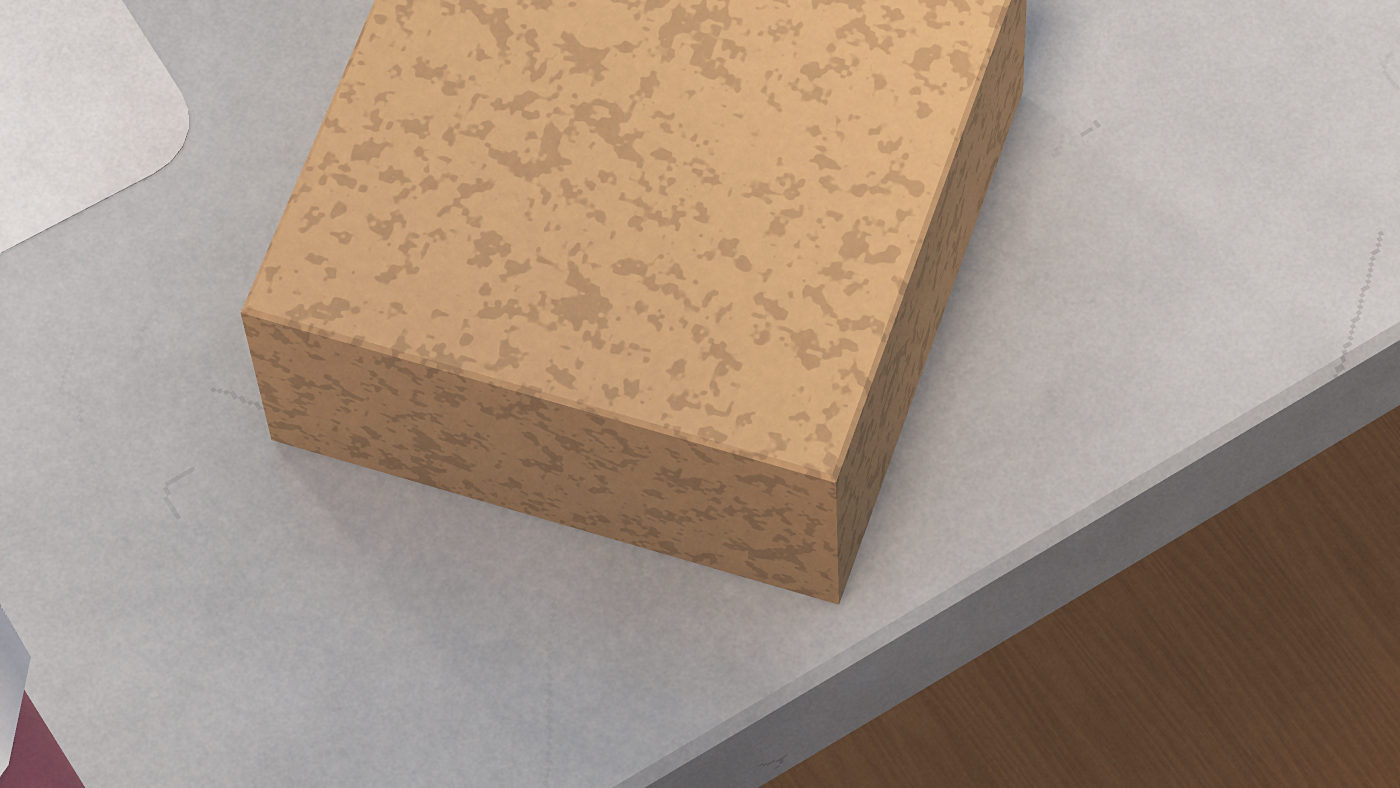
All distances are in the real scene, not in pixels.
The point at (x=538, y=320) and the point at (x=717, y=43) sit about 56 mm from each other.
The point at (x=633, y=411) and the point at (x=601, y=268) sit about 25 mm from each other.
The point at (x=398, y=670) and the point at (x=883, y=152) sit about 111 mm from each other.
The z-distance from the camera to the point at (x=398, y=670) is 792 mm.
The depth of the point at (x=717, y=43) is 791 mm.
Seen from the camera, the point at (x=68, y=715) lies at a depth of 790 mm.
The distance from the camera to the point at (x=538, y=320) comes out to 769 mm.
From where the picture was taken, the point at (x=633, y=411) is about 761 mm away.
